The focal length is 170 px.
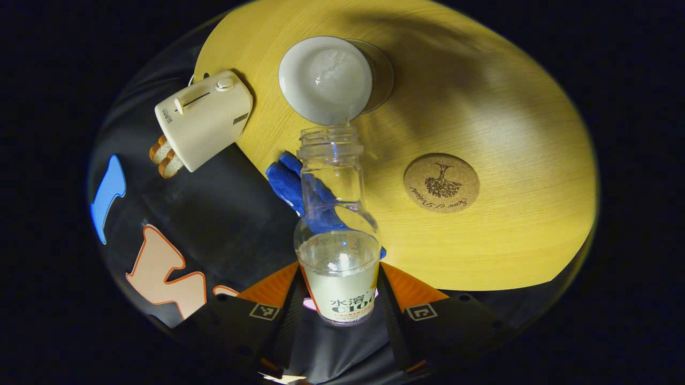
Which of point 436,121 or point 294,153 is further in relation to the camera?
point 294,153

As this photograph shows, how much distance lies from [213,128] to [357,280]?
0.282 m

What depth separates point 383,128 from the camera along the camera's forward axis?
162 millimetres

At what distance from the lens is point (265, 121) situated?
249 mm

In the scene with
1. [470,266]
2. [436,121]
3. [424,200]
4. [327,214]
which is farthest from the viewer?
[470,266]

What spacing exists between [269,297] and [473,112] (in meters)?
0.212

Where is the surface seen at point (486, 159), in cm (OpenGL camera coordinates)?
(13.8, 3.9, -11.7)

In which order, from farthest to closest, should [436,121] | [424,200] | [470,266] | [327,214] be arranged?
[470,266] > [424,200] > [436,121] > [327,214]

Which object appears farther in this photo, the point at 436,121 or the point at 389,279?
the point at 436,121

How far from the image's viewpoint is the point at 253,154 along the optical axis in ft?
1.197

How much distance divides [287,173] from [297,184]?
26 millimetres

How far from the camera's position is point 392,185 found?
0.727 ft

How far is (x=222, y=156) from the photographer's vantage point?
14.31 inches

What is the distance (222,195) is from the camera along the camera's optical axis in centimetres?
35.3

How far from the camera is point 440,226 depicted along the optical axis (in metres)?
0.234

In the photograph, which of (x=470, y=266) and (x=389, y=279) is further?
(x=470, y=266)

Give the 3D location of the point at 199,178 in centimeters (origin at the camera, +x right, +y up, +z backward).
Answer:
(-35.5, 4.7, -31.5)

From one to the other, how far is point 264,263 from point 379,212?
333mm

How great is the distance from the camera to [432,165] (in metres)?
0.161

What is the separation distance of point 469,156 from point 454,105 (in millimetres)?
58

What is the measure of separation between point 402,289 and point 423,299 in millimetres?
18

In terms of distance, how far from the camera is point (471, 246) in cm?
22.1

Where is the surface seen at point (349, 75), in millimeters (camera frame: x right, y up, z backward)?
(5, 108, -105)
